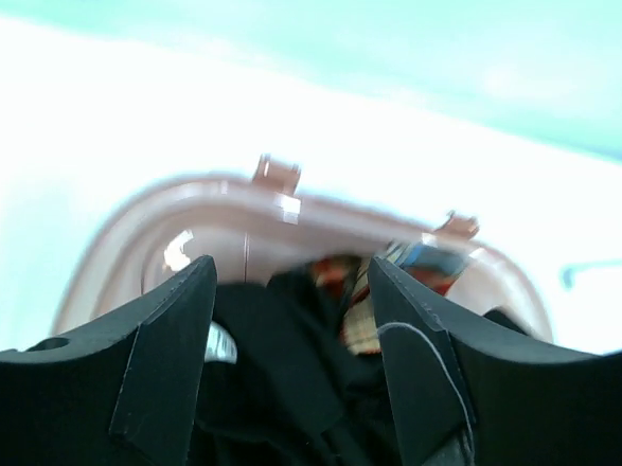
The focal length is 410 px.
Work out how far the gripper fingertips are from the container at pixel (224, 197). 0.206 metres
